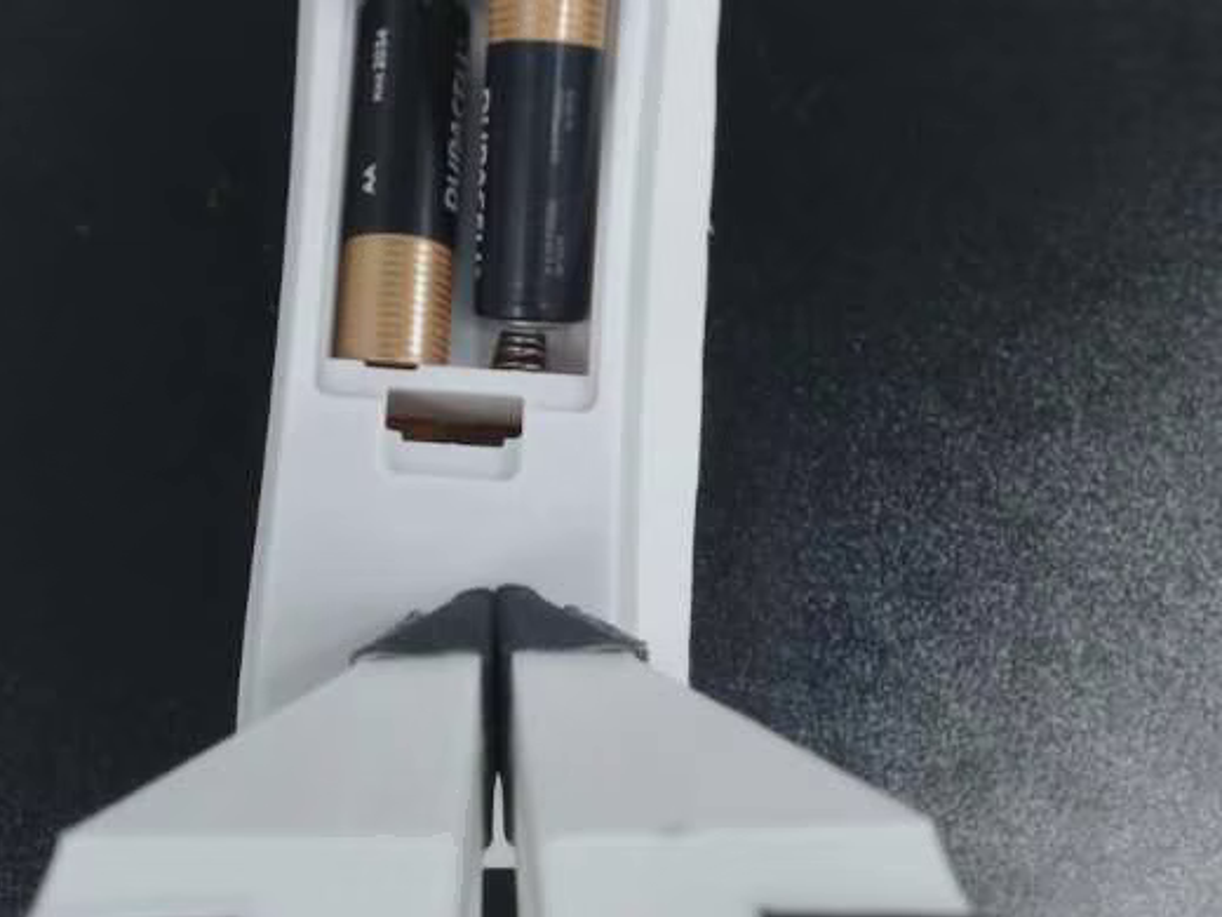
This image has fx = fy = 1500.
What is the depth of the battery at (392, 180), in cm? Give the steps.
Real size ≈ 1.4 cm
Endpoints: (348, 177), (461, 185)
Size in the image = sqrt((461 - 348)^2 + (185 - 177)^2) = 113 px
Depth = focal length * real size / size in the image = 1500 * 1.4 / 113 = 18.6 cm
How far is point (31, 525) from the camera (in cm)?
19.2
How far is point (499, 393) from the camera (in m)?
0.17
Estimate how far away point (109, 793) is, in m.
0.19
